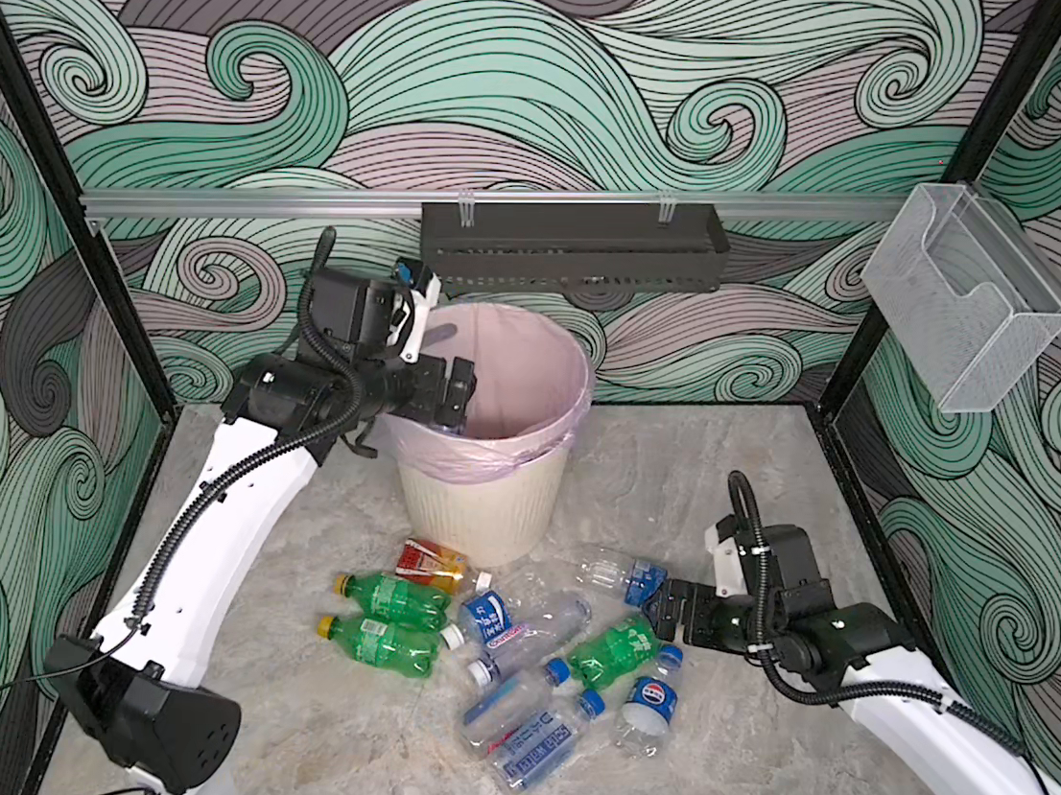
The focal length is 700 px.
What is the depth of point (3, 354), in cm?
84.4
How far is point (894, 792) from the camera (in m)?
0.825
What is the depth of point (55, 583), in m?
0.950
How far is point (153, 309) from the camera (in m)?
1.131
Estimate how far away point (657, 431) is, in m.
1.207
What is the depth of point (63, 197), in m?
0.940
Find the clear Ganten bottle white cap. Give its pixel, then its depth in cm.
(525, 620), 92.1 cm
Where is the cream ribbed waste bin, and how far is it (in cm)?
(512, 522), 93.7 cm
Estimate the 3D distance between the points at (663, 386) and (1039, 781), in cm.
86.6
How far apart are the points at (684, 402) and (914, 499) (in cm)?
38.8
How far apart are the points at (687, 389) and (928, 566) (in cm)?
46.1
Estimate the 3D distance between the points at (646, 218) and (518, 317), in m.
0.225
